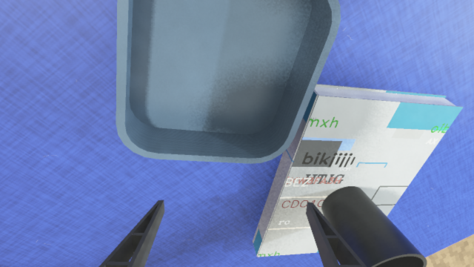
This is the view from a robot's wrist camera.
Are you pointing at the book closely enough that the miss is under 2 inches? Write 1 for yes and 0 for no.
0
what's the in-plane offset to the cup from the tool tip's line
You'd go 4.4 inches to the right and 2.7 inches down.
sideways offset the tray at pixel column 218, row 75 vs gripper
My estimate is 0.5 inches to the left.
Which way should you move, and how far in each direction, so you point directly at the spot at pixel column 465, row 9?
Translate 6.9 inches to the right and 4.1 inches up.
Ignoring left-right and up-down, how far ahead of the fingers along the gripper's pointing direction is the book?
4.4 inches.
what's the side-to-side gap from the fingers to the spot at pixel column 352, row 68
3.7 inches to the right.
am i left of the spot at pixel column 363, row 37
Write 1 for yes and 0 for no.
1
